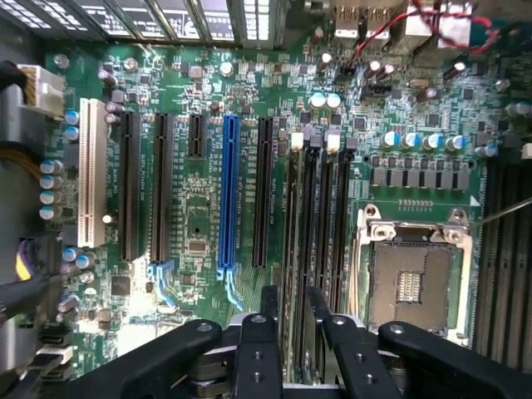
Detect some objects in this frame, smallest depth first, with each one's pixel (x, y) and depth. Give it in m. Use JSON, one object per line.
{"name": "white power connector", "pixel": [44, 91], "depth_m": 0.175}
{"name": "green computer motherboard", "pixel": [359, 184], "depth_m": 0.202}

